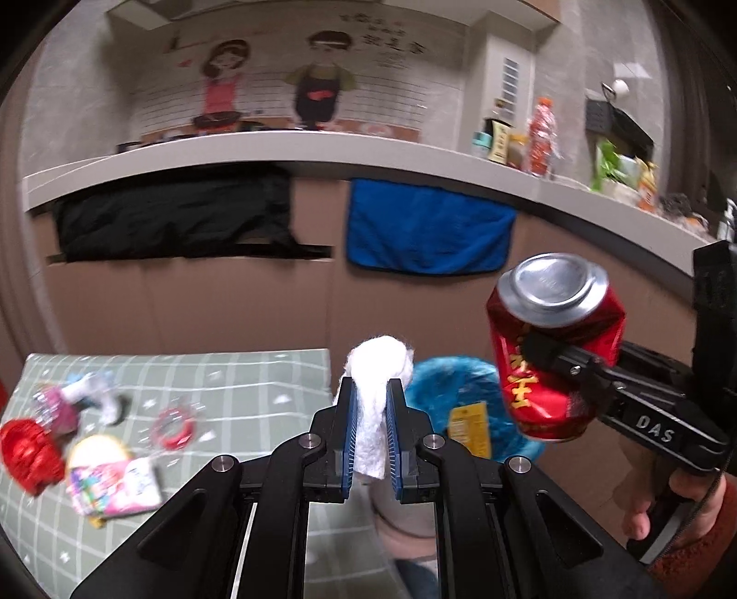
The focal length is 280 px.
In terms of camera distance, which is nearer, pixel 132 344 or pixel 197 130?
pixel 132 344

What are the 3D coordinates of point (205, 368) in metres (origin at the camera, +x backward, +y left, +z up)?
(-0.349, 0.233, -0.082)

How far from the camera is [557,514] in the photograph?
44 millimetres

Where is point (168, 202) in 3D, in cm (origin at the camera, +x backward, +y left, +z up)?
(-41.1, 38.3, 20.8)

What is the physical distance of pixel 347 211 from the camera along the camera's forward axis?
48.9 centimetres

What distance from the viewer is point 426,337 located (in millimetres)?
658

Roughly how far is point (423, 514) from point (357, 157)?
593 mm

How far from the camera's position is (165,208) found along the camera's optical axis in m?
0.413

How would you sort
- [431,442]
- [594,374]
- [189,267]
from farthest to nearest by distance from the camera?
[189,267], [594,374], [431,442]

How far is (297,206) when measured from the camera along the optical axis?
18.73 inches

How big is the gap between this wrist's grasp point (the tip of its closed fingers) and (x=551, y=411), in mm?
107

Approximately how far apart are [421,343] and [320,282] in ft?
0.917

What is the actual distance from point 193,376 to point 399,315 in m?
0.429

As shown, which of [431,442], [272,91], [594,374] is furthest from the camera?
[272,91]

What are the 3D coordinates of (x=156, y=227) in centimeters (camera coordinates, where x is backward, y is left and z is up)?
(-42.1, 41.7, 16.4)

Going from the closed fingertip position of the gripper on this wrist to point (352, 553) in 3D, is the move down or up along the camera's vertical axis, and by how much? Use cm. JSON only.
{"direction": "down", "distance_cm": 18.6}

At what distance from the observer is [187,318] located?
1.816 feet

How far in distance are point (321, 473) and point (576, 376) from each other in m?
0.132

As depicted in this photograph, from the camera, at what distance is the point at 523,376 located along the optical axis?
0.492 ft

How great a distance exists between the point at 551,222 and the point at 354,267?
0.414 m

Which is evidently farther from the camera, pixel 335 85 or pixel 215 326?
pixel 335 85

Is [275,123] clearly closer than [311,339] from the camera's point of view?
No

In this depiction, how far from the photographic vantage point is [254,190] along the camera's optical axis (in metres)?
0.443

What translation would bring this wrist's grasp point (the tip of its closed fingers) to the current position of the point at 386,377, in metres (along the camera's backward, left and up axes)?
(0.013, -0.008, 0.007)

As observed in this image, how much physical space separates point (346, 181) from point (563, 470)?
2.213ft

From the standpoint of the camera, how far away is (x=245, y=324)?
581mm

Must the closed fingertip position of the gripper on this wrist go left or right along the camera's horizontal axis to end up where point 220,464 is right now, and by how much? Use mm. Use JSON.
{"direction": "left", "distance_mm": 42}
